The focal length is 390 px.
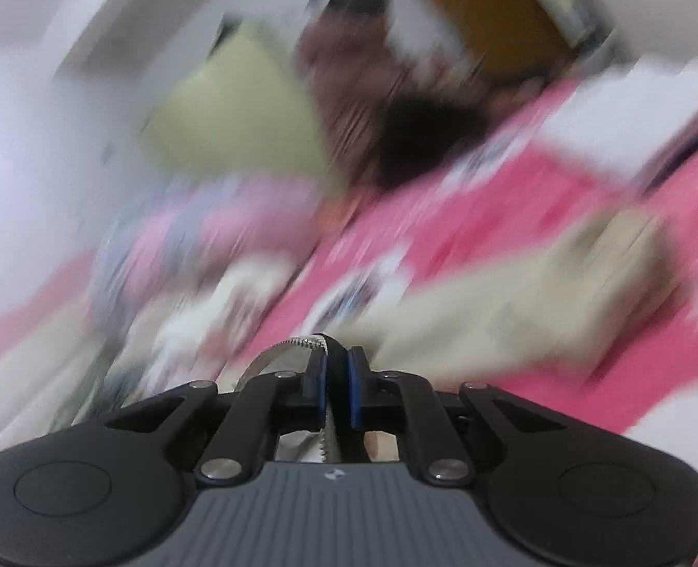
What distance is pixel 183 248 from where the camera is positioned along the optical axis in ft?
2.958

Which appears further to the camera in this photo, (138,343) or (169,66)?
(169,66)

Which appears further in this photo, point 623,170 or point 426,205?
point 426,205

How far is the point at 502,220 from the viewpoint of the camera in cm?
49.2

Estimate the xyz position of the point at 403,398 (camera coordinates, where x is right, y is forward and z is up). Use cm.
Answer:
(1.3, 8.7, -2.7)

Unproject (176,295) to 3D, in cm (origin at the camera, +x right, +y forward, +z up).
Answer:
(-45.2, 94.6, -3.3)

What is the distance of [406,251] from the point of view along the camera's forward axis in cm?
63.3

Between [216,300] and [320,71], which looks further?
[320,71]

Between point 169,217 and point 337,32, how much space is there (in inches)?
27.90

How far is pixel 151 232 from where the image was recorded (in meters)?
0.990

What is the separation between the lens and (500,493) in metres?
0.051

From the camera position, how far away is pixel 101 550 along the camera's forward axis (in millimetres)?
34

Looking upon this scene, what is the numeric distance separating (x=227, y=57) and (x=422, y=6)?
1.418 meters

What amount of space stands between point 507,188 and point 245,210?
68.2cm

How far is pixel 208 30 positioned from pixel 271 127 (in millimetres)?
1016

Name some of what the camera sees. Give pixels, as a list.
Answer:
- beige sleeve [508, 303]

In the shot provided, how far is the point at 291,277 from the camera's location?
93.5 centimetres

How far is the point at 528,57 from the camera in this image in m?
2.128
